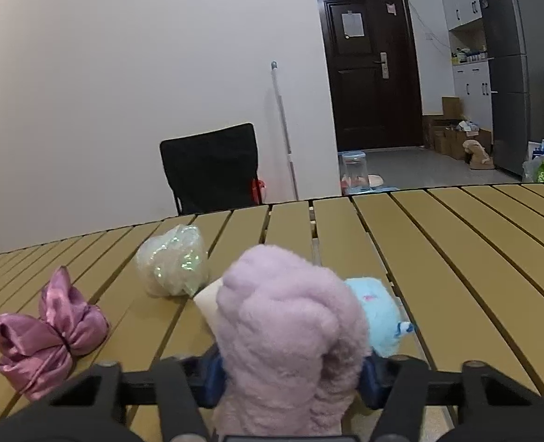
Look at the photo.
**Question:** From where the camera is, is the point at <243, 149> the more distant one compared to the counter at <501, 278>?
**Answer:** yes

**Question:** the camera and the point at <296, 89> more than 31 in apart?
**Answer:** yes

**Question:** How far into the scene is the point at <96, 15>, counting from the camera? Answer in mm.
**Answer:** 1468 mm

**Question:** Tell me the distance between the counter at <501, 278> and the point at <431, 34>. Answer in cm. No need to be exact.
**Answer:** 411 cm

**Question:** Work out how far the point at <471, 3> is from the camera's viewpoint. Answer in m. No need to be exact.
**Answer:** 2.51 m

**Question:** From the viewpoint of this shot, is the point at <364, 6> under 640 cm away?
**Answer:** yes

